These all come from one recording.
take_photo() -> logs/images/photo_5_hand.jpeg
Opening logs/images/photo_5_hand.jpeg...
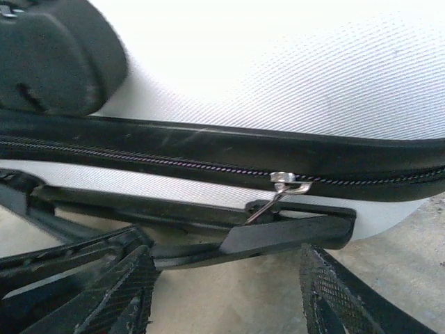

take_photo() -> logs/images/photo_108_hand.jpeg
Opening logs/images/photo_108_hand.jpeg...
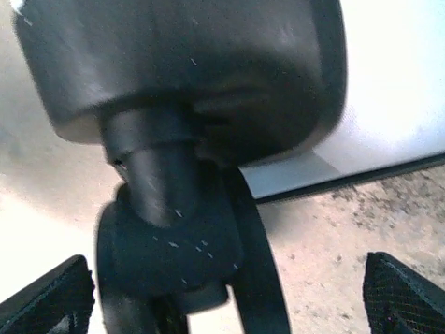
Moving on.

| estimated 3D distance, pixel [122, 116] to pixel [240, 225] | 4.0 cm |
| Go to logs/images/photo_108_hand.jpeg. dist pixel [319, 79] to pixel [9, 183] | 29.4 cm |
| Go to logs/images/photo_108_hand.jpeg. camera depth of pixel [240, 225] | 9.4 cm |
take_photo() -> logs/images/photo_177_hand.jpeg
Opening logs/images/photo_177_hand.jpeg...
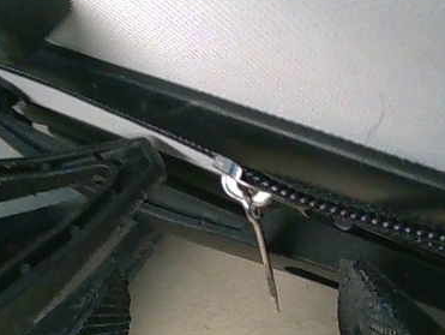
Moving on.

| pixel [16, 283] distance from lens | 11.2 cm |
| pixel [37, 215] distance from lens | 15.3 cm |
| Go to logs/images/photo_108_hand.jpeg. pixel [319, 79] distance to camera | 8.1 cm |
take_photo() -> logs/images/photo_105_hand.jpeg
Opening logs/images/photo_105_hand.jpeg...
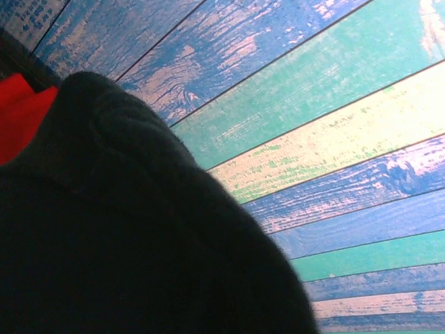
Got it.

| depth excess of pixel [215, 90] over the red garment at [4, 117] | 7.5 cm |
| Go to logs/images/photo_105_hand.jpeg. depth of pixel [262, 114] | 38.7 cm |
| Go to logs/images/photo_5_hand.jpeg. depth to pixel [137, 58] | 9.0 cm |
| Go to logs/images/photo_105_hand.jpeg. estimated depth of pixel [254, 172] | 46.3 cm |
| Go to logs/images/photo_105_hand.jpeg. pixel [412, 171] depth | 40.0 cm |
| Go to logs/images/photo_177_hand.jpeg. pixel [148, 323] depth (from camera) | 19.4 cm |
